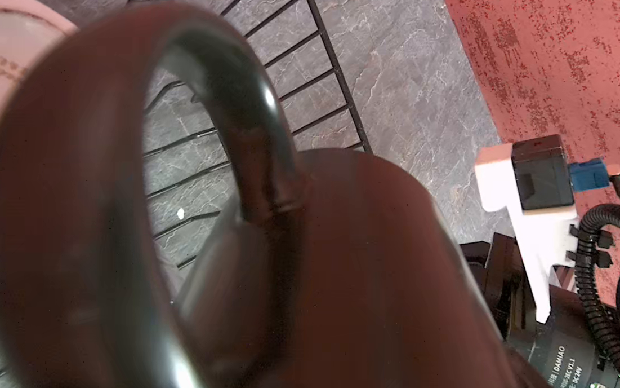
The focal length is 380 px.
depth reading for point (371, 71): 423 mm
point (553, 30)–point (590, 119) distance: 132 mm
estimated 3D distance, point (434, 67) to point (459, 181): 145 mm
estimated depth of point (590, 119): 519 mm
